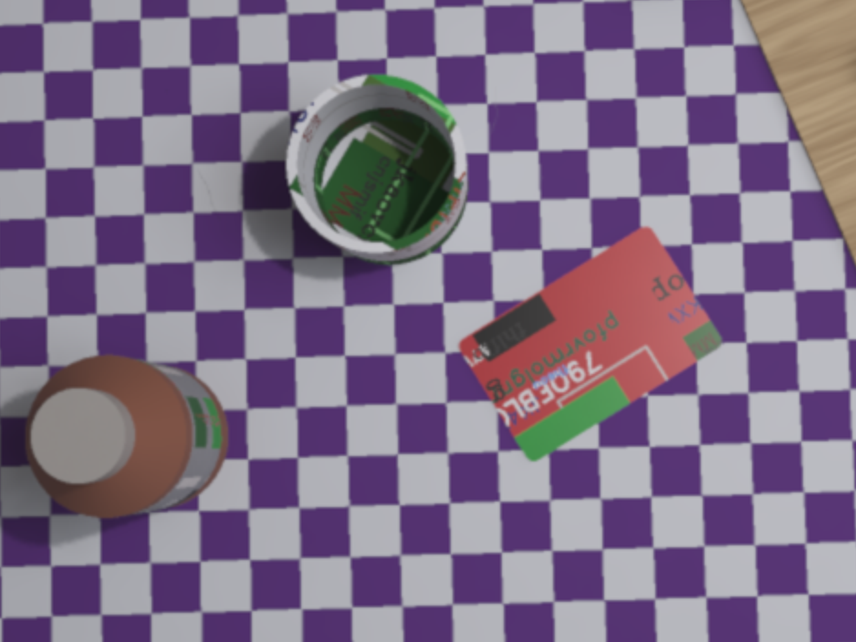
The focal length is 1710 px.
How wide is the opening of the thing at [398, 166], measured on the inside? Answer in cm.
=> 5.5 cm.
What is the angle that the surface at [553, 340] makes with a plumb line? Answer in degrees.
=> 90°.
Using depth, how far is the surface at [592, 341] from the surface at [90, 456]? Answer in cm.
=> 20.0 cm.
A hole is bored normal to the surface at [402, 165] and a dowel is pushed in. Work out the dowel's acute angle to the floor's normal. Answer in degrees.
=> 0°.
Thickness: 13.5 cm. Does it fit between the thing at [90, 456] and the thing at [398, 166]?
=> No.
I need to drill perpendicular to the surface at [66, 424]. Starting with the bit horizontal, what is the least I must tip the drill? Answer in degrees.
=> 90°.
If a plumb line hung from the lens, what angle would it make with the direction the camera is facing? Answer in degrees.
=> 6°.
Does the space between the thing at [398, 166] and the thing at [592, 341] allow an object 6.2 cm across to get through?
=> No.
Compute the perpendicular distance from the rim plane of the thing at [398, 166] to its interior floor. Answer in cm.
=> 5.6 cm.
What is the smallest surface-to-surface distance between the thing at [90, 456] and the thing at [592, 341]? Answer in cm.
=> 9.2 cm.
